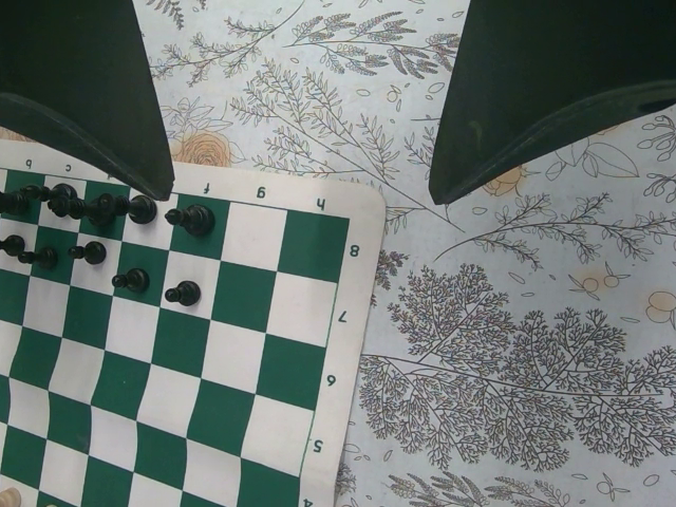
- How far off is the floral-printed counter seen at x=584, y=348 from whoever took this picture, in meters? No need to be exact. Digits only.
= 0.23
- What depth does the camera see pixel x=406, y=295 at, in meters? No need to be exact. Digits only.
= 0.25
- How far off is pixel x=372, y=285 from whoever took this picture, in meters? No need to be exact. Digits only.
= 0.25
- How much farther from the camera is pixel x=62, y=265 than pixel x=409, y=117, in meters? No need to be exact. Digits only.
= 0.05
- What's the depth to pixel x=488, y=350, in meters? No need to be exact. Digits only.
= 0.24
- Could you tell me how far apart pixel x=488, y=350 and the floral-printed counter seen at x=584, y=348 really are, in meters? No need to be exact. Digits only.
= 0.04
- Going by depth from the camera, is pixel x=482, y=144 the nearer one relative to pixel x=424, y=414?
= yes
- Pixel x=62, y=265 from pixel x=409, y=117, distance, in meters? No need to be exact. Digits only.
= 0.25
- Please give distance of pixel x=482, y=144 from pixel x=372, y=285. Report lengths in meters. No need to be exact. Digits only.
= 0.15
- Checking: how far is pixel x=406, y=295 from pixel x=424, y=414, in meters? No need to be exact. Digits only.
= 0.06
